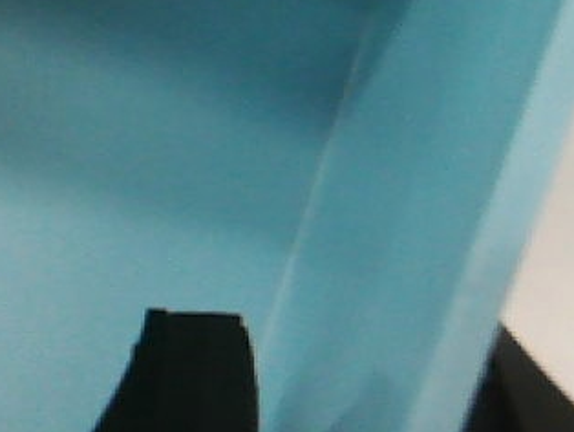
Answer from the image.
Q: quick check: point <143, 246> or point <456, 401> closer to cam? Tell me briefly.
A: Closer: point <456, 401>
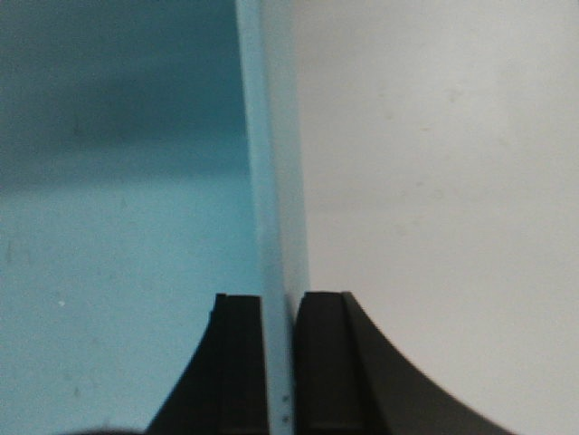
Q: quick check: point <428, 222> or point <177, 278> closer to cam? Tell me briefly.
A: Closer: point <177, 278>
